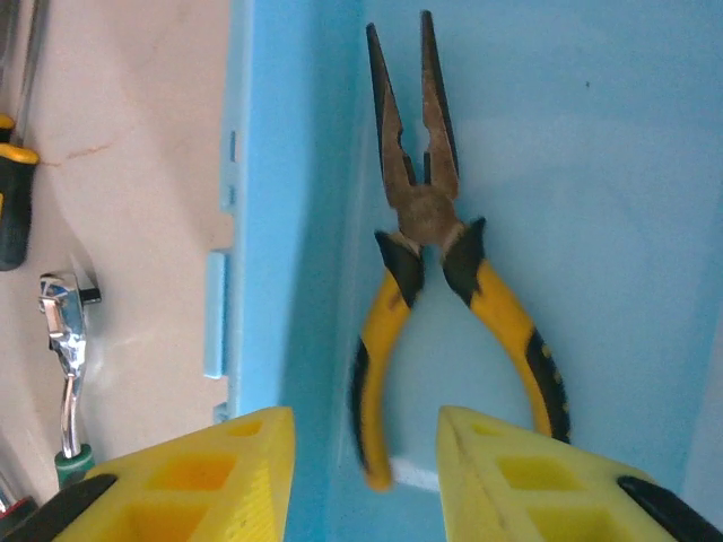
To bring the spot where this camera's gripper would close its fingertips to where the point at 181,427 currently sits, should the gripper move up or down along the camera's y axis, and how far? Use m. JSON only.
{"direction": "down", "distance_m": 0.040}

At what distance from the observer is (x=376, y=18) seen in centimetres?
15.3

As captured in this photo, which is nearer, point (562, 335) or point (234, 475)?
point (234, 475)

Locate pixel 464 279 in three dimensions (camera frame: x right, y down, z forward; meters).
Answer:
(0.035, 0.003, 0.147)

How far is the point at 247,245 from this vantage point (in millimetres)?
103

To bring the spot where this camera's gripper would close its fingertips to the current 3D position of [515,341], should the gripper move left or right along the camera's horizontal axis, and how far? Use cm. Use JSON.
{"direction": "right", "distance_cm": 4.9}

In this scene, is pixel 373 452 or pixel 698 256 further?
pixel 373 452

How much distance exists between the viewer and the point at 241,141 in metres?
0.10

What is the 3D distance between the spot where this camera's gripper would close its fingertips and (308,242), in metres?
0.06

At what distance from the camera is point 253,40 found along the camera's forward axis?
3.76 inches

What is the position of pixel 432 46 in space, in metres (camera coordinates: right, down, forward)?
(0.023, -0.072, 0.141)

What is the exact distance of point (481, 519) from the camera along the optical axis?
0.06 meters

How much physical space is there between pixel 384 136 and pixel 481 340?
0.08 meters

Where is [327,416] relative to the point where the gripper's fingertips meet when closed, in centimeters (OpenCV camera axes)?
(-1.4, 2.2, 7.7)

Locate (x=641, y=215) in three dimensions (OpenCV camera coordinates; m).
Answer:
(0.088, -0.018, 0.138)

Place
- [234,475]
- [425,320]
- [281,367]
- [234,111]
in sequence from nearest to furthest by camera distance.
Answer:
[234,475], [234,111], [281,367], [425,320]

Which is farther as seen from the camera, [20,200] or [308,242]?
[20,200]

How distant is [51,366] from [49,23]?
0.542 ft

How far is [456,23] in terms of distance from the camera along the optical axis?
14.6 centimetres

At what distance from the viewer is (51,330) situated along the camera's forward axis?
0.20m

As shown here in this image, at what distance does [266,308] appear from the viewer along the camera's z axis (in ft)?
0.38

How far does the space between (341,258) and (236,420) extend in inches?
3.52

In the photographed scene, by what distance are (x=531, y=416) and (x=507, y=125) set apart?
0.10 meters

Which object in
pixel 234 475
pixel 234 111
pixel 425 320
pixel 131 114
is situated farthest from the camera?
pixel 131 114

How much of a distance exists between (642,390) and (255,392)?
0.12 metres

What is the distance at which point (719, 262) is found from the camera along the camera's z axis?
134mm

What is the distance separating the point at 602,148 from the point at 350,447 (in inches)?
5.56
